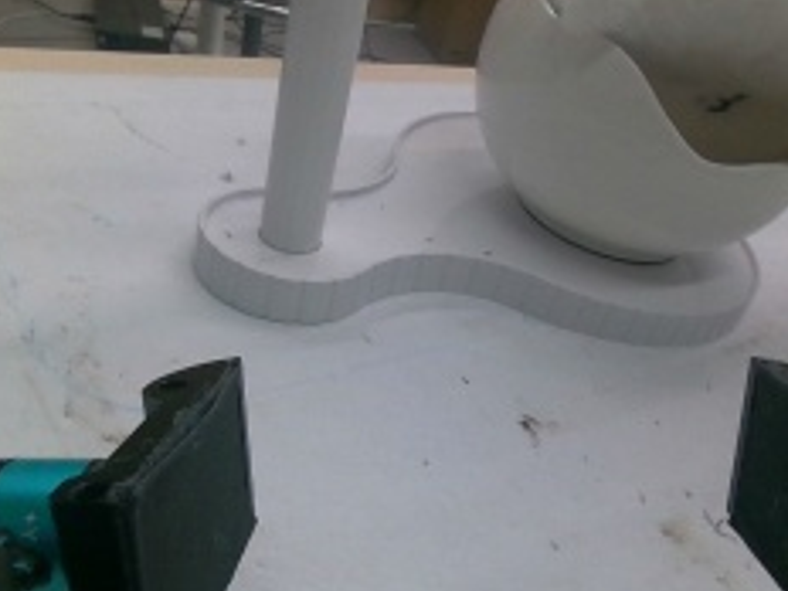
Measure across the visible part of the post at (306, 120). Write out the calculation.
Actual size ≈ 1.9 cm
Opposite edges: (275, 116), (342, 126)
Size in pixels = √((342 − 275)² + (126 − 116)²) = 68 px
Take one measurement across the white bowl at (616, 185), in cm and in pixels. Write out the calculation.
Actual size ≈ 11.7 cm
Opposite edges: (480, 82), (773, 217)
Size in pixels = √((773 − 480)² + (217 − 82)²) = 323 px
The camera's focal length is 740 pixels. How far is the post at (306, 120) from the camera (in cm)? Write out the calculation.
Depth = focal length × actual size ÷ size in pixels = 740 × 1.9 ÷ 68 = 20.7 cm
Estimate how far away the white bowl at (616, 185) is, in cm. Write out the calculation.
Depth = focal length × actual size ÷ size in pixels = 740 × 11.7 ÷ 323 = 26.8 cm
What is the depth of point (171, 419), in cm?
8.3
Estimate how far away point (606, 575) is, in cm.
18.8
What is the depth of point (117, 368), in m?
0.195
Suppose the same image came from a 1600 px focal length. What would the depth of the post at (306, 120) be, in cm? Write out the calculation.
Depth = focal length × actual size ÷ size in pixels = 1600 × 1.9 ÷ 68 = 44.7 cm
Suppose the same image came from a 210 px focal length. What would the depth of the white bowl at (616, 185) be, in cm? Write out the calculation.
Depth = focal length × actual size ÷ size in pixels = 210 × 11.7 ÷ 323 = 7.6 cm
